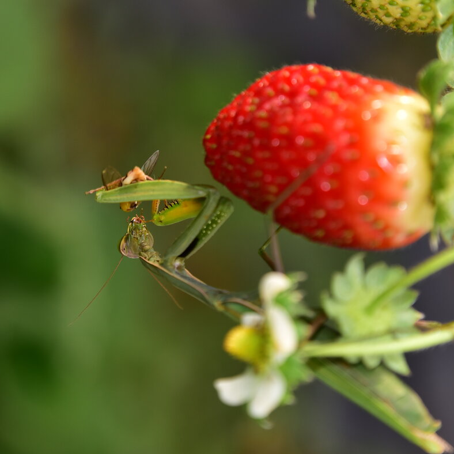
### From this vantage point, how far off is the white strawberry flower? Report lengths in centimeters.
11.4

### From this vantage point, how far off is the red strawberry located at (331, 155)? Report lengths in centimeters.
11.9

### What distance separates the green praying mantis located at (237, 304) from the camera? Report lengths in centimeters.
13.1

### What distance is pixel (390, 113) from the camera at? Report lengths in centimeters.
12.0

### distance from the red strawberry located at (331, 155) to the white strawberry flower located at (261, 352)? Report lengths in centimeters.
2.9

### What's the camera's distance to pixel (275, 291)? Report lengths in centimeters.
11.1

### What's the 3D distance pixel (390, 113) to the green praying mantis located at (237, 304)? Report lengths in centimeters.
3.7

